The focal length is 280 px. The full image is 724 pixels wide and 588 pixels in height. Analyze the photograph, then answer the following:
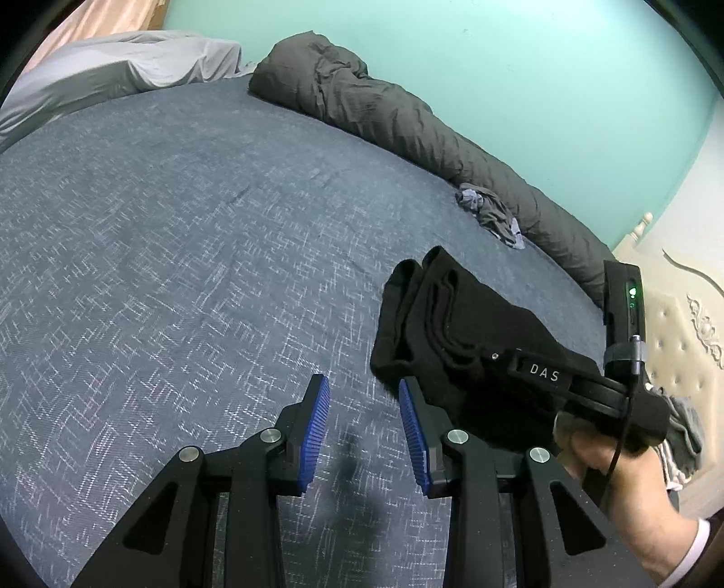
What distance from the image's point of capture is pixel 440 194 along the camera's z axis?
0.60 m

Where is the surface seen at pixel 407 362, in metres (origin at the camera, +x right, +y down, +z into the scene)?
(0.033, 0.040, 0.202)

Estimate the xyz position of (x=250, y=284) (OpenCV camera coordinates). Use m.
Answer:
(-0.086, -0.019, 0.202)

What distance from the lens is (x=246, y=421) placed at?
14.0cm

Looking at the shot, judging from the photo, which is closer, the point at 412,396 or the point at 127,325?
the point at 412,396

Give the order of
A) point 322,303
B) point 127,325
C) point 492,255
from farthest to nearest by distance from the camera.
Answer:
point 492,255
point 322,303
point 127,325

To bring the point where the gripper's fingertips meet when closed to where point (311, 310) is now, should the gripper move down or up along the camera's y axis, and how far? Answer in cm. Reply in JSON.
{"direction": "up", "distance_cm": 3.3}

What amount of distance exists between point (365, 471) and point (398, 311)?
0.14 meters

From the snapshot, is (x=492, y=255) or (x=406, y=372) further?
(x=492, y=255)

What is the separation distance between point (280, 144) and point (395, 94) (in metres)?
0.40

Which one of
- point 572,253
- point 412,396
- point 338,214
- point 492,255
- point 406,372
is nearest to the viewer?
point 412,396

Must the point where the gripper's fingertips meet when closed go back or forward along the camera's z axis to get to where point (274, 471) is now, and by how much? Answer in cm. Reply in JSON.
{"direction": "back", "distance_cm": 6.6}

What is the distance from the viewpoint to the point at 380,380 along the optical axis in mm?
205

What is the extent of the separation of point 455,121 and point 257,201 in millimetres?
916

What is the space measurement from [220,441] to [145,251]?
0.15 meters

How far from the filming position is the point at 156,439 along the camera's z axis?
0.346 feet

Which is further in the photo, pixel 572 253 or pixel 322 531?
pixel 572 253

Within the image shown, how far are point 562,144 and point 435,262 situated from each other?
1096mm

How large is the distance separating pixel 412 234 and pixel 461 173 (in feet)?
1.40

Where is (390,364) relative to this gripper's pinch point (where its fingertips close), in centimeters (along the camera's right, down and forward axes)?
(2.1, 0.7, 7.5)

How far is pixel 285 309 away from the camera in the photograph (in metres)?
0.20

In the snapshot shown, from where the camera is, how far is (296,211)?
296 mm

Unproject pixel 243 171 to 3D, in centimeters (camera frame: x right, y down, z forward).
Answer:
(-15.3, -17.6, 30.5)

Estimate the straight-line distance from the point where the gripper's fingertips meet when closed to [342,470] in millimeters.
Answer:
68

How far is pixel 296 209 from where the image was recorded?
0.979 feet

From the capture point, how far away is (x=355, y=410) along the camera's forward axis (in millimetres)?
180

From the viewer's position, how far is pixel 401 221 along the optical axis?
403mm
